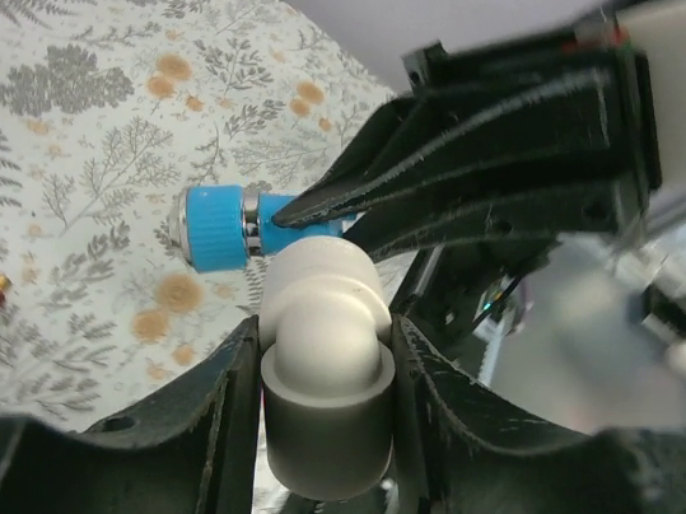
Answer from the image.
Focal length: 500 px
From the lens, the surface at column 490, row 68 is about 19.6cm away.
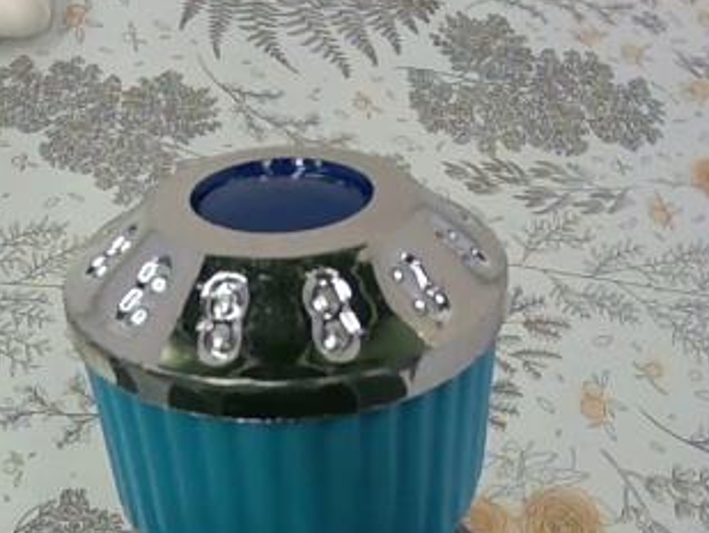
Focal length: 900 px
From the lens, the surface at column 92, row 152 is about 45.9cm away.
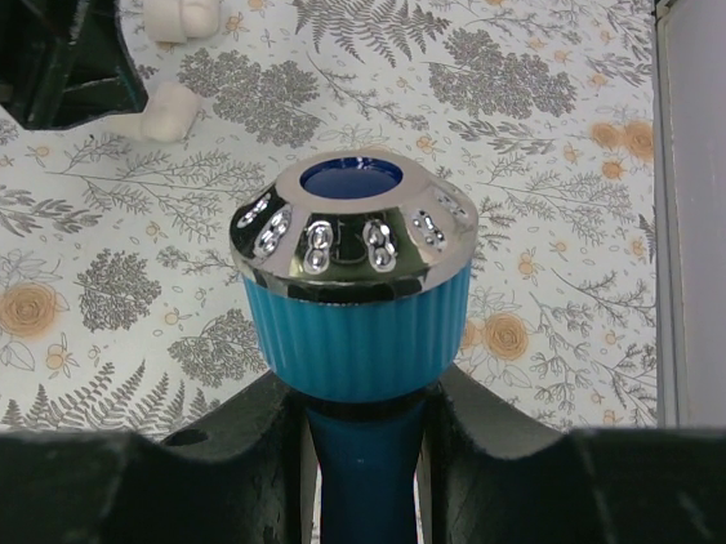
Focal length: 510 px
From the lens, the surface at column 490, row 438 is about 7.2cm away.
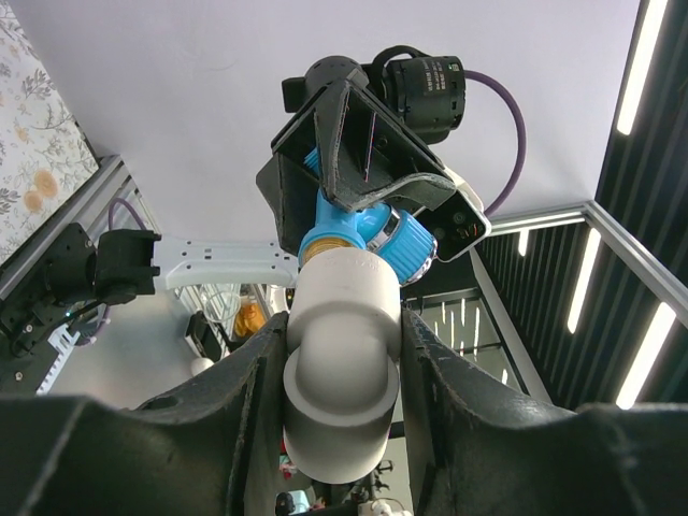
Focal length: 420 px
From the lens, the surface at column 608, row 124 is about 79.0cm away.
